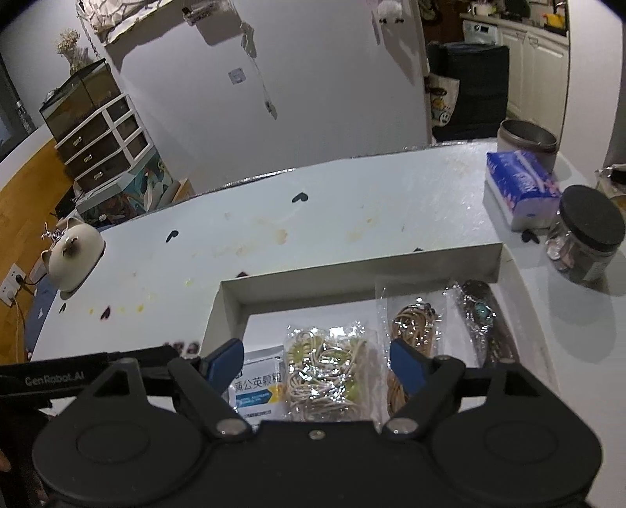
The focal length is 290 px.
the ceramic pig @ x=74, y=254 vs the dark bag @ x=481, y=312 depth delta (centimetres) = 23.0
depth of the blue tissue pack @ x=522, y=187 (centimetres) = 29.3
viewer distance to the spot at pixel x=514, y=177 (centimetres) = 31.0
